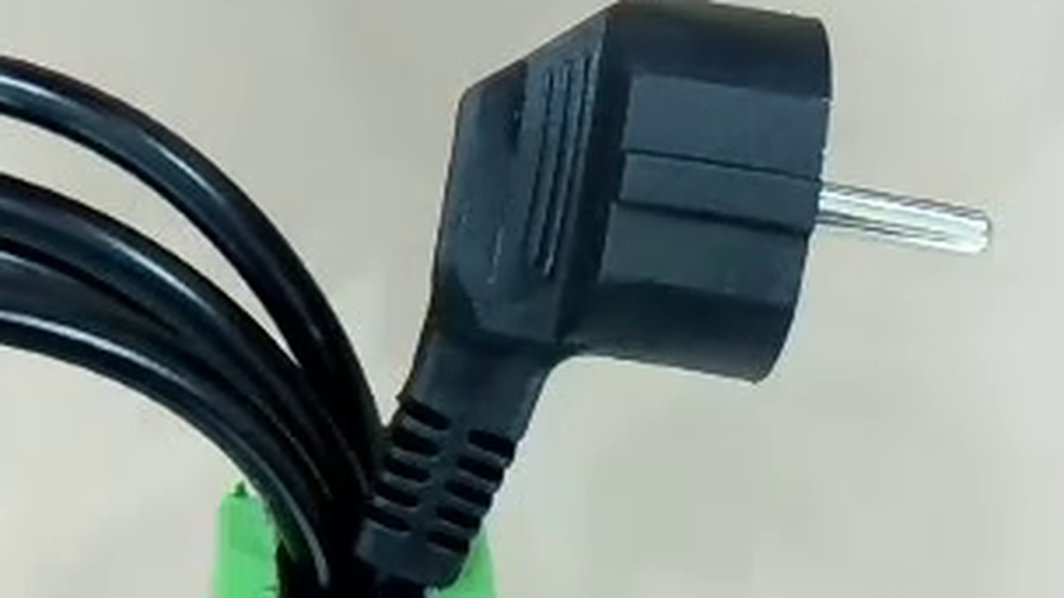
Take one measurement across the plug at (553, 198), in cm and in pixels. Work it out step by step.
Real size ≈ 3.0 cm
Edge pixels: (480, 81), (657, 362)
Size in pixels = √((657 - 480)² + (362 - 81)²) = 332 px
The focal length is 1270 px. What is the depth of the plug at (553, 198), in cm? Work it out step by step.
Depth = focal length × real size / size in pixels = 1270 × 3.0 / 332 = 11.5 cm
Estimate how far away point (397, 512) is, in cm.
12.4
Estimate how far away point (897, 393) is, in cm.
27.6
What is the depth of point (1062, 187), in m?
0.263
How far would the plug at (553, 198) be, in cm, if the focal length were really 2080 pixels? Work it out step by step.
Depth = focal length × real size / size in pixels = 2080 × 3.0 / 332 = 18.8 cm
